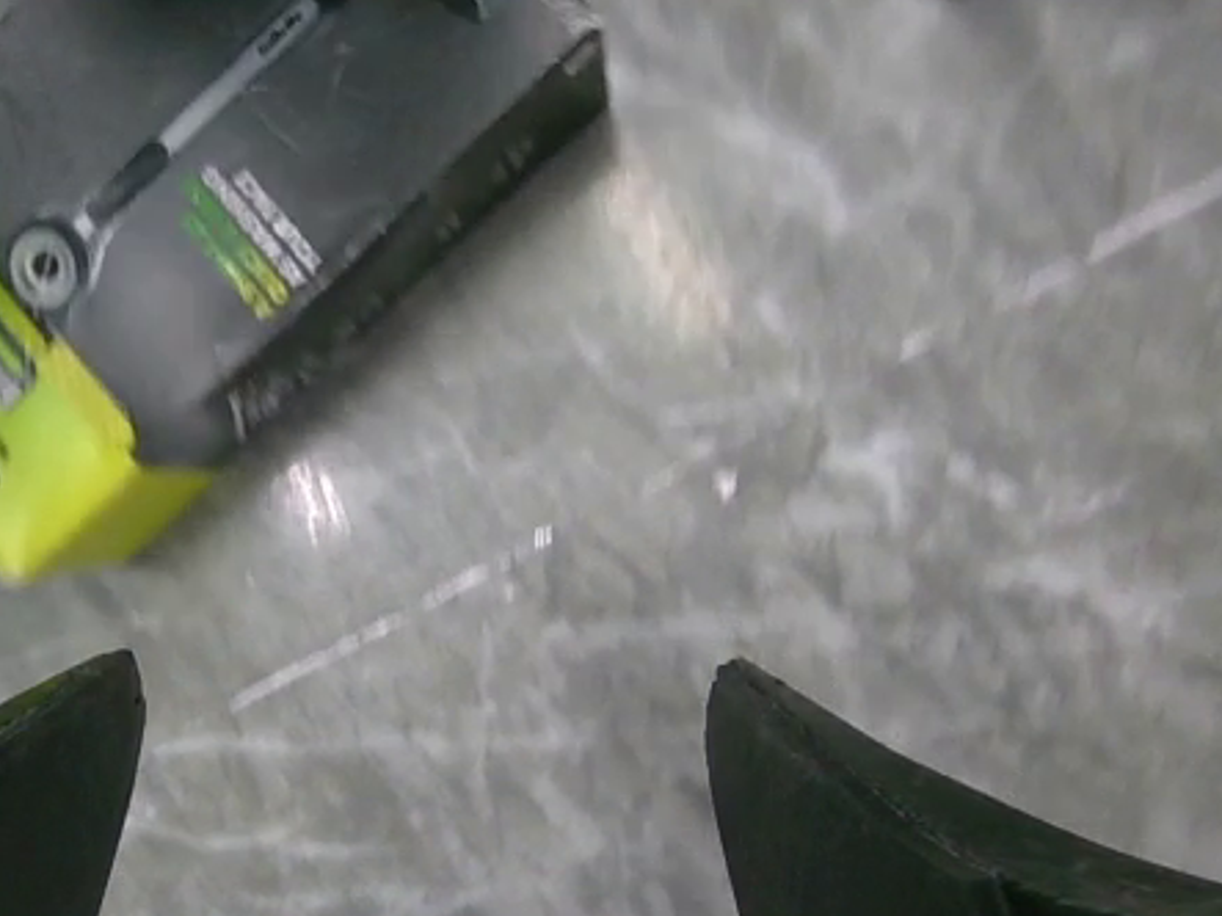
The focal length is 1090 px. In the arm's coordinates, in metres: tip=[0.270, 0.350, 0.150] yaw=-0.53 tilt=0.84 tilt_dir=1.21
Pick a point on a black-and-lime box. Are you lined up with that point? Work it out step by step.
Black-and-lime box: at (161, 202)
Where the gripper would land if lowered straight down: (536, 594)
Offset right in the image ≈ -0.079 m
Offset up in the image ≈ 0.092 m
Image right, in the arm's axes = (cos(yaw), sin(yaw)) = (cos(-0.53), sin(-0.53)) = (0.863, -0.506)
Image up, in the arm's axes = (-sin(yaw), cos(yaw)) = (0.506, 0.863)
Move = offset right × image right + offset up × image up = -0.079 × (0.863, -0.506) + 0.092 × (0.506, 0.863) = (-0.022, 0.119) m
Target = tip + move = (0.270, 0.350) + (-0.022, 0.119) = (0.248, 0.469) m
Length of the move = √((-0.022)² + 0.119²) = 0.121 m
Lined up (within 0.02 m)? 0.121 ≥ 0.02, so no
